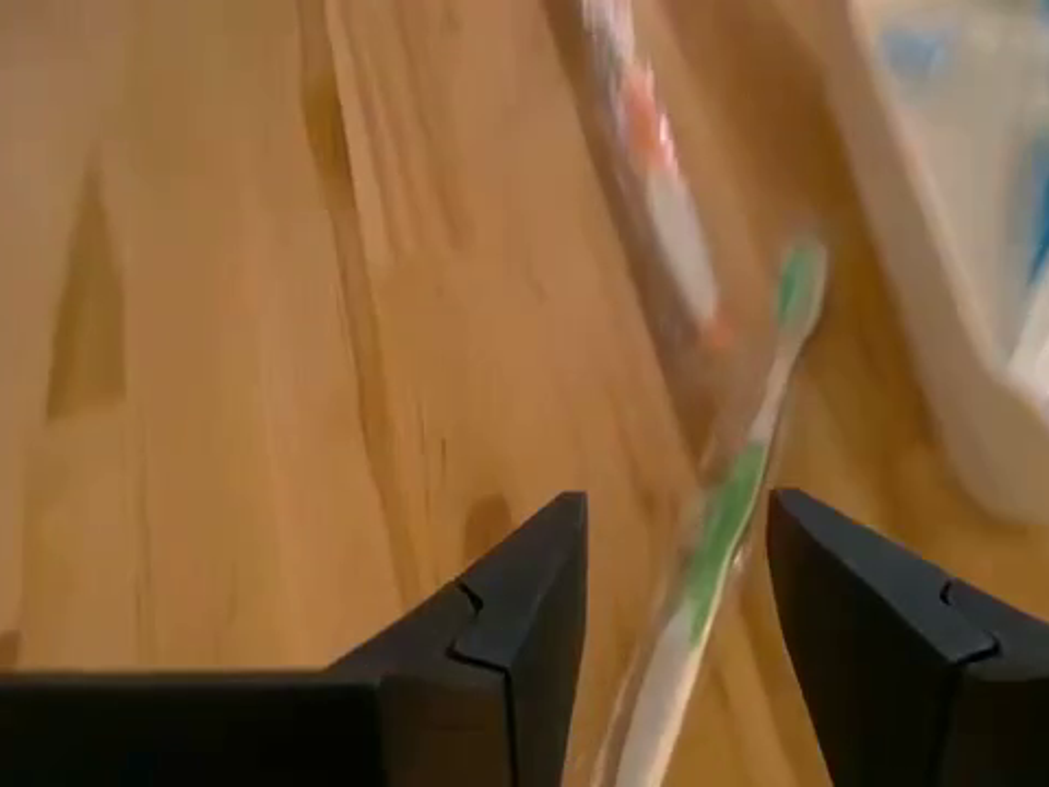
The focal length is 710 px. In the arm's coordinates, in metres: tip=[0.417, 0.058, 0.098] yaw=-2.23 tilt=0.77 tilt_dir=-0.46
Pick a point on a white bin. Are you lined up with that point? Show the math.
White bin: at (1032, 471)
Going straight down, the gripper lands at: (724, 587)
Gap right in the picture ≈ 0.078 m
Gap up in the picture ≈ 0.024 m
Picture right, in the arm's axes = (cos(yaw), sin(yaw)) = (cos(-2.23), sin(-2.23)) = (-0.612, -0.790)
Picture up, in the arm's axes = (-sin(yaw), cos(yaw)) = (0.790, -0.612)
Move = gap right × picture right + gap up × picture up = 0.078 × (-0.612, -0.790) + 0.024 × (0.790, -0.612) = (-0.029, -0.076) m
Goal = tip + move = (0.417, 0.058) + (-0.029, -0.076) = (0.388, -0.018) m
Length of the move = √((-0.029)² + (-0.076)²) = 0.081 m
Lined up (within 0.02 m)? 0.081 ≥ 0.02, so no
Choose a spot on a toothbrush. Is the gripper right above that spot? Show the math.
Toothbrush: at (647, 709)
Going straight down, the gripper lands at: (724, 587)
Gap right in the picture ≈ -0.022 m
Gap up in the picture ≈ -0.031 m
Picture right, in the arm's axes = (cos(yaw), sin(yaw)) = (cos(-2.23), sin(-2.23)) = (-0.612, -0.790)
Picture up, in the arm's axes = (-sin(yaw), cos(yaw)) = (0.790, -0.612)
Move = gap right × picture right + gap up × picture up = -0.022 × (-0.612, -0.790) + (-0.031) × (0.790, -0.612) = (-0.011, 0.036) m
Goal = tip + move = (0.417, 0.058) + (-0.011, 0.036) = (0.406, 0.094) m
Length of the move = √((-0.011)² + 0.036²) = 0.038 m
Lined up (within 0.02 m)? 0.038 ≥ 0.02, so no
